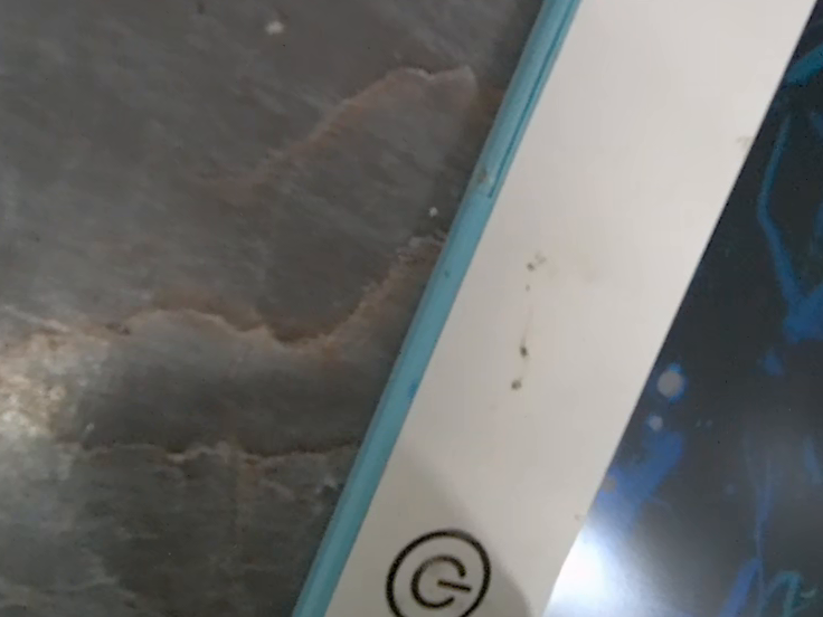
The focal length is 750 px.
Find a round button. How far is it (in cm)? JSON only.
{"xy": [442, 569], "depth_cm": 9.0}
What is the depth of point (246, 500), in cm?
8.6
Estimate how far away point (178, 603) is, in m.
0.086
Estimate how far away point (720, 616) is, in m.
0.103
